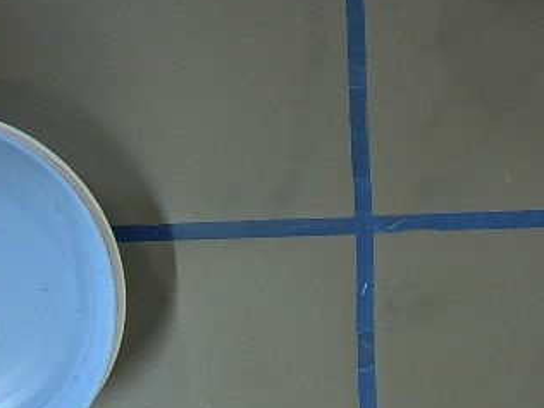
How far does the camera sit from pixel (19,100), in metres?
0.465 metres
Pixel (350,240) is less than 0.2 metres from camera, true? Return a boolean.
false
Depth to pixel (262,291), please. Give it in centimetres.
45.9 centimetres
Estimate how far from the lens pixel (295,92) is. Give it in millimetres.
449 millimetres
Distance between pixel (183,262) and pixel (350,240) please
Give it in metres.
0.097 metres
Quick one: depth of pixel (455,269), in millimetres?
446 millimetres
